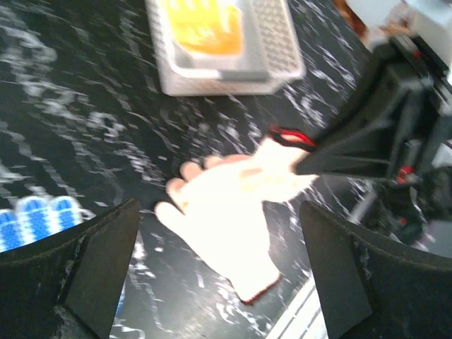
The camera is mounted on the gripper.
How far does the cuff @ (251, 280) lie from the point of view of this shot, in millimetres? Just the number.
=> 398
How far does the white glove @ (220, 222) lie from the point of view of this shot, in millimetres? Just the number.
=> 405
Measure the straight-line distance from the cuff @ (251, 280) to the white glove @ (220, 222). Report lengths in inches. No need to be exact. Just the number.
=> 4
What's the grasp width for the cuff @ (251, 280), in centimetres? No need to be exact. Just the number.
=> 7
